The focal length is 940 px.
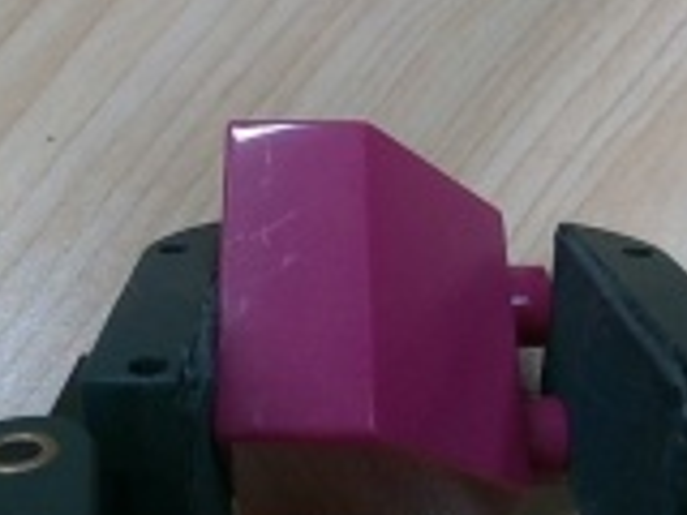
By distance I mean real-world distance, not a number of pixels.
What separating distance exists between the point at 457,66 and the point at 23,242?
0.06 meters

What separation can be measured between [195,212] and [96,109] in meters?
0.02

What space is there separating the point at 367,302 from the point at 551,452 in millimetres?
28

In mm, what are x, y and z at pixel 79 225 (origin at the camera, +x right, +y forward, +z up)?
(-34, 120, 4)

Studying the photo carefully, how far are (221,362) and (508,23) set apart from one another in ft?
0.27

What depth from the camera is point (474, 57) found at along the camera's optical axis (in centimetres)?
13.5

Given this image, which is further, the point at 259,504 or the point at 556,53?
the point at 556,53

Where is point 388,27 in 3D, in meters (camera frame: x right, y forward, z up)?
(0.006, 0.137, 0.033)

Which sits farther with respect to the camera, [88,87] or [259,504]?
[88,87]

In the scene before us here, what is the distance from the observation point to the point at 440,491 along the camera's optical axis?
0.08 meters

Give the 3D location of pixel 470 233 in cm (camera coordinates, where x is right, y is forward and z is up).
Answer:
(1.3, 9.3, 0.2)

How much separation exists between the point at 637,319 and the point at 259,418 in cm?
3.3

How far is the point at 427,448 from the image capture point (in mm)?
76

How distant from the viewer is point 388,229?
0.08m

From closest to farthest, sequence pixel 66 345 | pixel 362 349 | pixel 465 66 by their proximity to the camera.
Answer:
pixel 362 349 < pixel 66 345 < pixel 465 66

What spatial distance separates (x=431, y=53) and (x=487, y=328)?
57mm

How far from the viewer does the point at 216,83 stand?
5.19 inches

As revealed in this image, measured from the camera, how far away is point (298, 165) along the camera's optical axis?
0.270 feet

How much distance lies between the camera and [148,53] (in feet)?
0.44

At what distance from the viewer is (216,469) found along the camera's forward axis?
7.5 centimetres

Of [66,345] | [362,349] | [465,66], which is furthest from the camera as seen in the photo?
[465,66]

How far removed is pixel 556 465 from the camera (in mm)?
91

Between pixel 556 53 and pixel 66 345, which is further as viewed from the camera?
pixel 556 53
